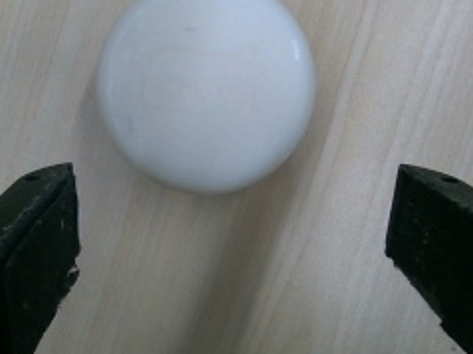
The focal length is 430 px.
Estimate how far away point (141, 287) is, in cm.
15.9
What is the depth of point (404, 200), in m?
0.09
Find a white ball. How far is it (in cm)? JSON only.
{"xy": [206, 76], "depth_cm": 11.9}
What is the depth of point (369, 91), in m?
0.15
